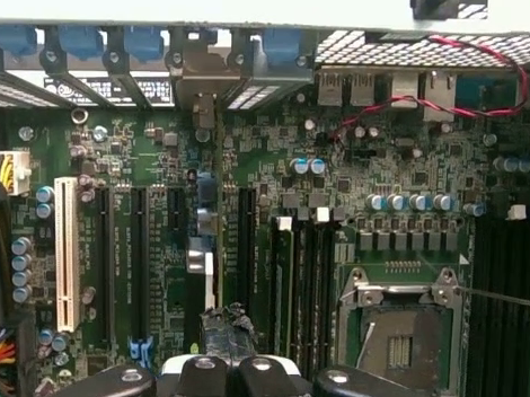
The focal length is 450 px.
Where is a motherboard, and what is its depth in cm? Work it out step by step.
Pixel: (308, 218)
Edge pixels: (13, 221), (474, 242)
Apparent size = √((474 − 13)² + (242 − 221)²) = 461 px
Actual size ≈ 27.3 cm
Distance from the camera = focal length × actual size / apparent size = 450 × 27.3 / 461 = 26.6 cm
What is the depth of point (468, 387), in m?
0.272
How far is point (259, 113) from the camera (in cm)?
25.5
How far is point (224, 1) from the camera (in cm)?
10.4
